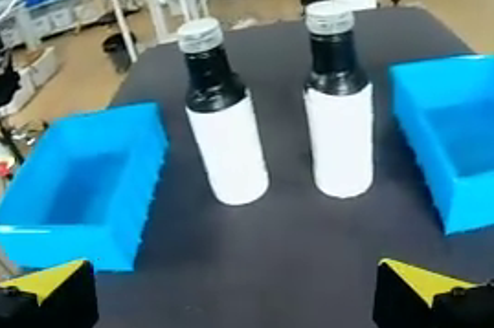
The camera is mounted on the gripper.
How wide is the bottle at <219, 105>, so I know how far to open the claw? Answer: That'd be about 61 millimeters.
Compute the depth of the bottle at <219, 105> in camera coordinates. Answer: 352 millimeters from the camera.
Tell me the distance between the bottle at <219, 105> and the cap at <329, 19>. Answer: Close to 124 millimeters.
